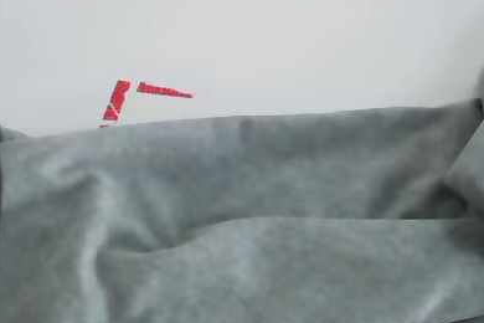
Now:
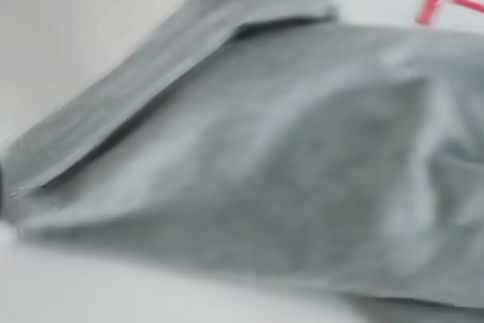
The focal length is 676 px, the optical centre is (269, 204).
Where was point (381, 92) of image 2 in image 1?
[48, 202]
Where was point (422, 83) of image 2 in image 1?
[88, 185]
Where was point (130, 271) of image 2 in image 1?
out of view
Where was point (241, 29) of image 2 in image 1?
out of view
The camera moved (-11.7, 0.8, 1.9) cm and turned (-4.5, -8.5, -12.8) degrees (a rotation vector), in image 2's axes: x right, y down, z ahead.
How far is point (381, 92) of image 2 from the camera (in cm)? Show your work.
Match in image 1: (48, 202)
Lens distortion: small
Corrected for the turn = (48, 202) rotated by (4.5, 8.5, 12.8) degrees = (164, 114)
Parallax in x = 164 - 381 = -217 px
Pixels from centre = 164 - 269 = -105 px
Depth = (focal length · move right - pixels from centre · move ahead) / parallax = (676 · (-11.7) - (-105) · 1.9) / (-217) = (-7909.2 - (-199.5)) / (-217) = -7709.7 / (-217) = 35.5 cm
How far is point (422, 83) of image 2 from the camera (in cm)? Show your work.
Match in image 1: (88, 185)
Lens distortion: small
Corrected for the turn = (88, 185) rotated by (4.5, 8.5, 12.8) degrees = (205, 105)
Parallax in x = 205 - 422 = -217 px
Pixels from centre = 205 - 269 = -64 px
Depth = (focal length · move right - pixels from centre · move ahead) / parallax = (676 · (-11.7) - (-64) · 1.9) / (-217) = (-7909.2 - (-121.6)) / (-217) = -7787.6 / (-217) = 35.9 cm
